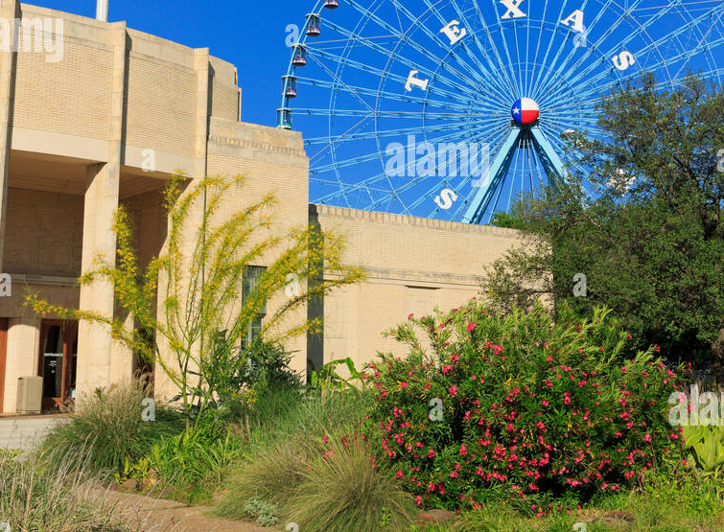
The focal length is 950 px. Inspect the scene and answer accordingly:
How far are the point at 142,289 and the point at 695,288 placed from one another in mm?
12880

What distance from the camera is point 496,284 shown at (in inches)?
1207

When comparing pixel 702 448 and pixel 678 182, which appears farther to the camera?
pixel 678 182

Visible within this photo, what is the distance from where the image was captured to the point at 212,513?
11412mm

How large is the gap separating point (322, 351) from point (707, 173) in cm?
1220

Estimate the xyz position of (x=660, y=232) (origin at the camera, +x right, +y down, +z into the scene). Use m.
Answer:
(7.41, -0.82, 23.20)

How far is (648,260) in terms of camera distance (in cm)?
2324

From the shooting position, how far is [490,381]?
1031cm

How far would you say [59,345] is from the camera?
1108 inches

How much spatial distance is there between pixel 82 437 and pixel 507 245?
22466 millimetres

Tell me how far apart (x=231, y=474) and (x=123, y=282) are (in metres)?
6.18

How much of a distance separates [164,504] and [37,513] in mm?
5847

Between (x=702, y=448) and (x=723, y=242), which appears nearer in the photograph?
(x=702, y=448)

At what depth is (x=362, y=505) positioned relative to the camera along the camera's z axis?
10168mm

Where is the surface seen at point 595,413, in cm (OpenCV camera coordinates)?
(248, 157, 1010)

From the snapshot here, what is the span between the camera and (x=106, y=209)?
23486 millimetres

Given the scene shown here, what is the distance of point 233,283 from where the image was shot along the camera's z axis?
62.2ft

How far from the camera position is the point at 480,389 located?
10308 millimetres

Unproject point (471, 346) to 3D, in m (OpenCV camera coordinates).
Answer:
(1.24, 0.91, 10.82)

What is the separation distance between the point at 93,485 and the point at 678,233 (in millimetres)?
17279

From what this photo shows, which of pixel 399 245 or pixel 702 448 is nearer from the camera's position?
pixel 702 448

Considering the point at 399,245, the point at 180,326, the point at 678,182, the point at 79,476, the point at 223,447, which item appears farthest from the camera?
the point at 399,245

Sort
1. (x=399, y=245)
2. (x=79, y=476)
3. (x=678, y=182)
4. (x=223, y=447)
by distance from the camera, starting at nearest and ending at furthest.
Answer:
(x=79, y=476)
(x=223, y=447)
(x=678, y=182)
(x=399, y=245)
